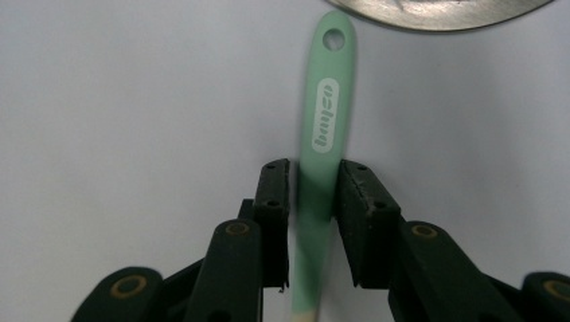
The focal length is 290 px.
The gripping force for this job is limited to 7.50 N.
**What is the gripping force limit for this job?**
The gripping force limit is 7.50 N.

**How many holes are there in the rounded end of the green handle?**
One

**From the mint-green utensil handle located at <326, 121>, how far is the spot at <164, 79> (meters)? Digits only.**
0.060

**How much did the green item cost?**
Can't tell from the photo

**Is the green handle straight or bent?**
It looks straight

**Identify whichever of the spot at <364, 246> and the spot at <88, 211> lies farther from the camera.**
spot at <88, 211>

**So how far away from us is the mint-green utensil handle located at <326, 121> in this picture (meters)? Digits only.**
0.102

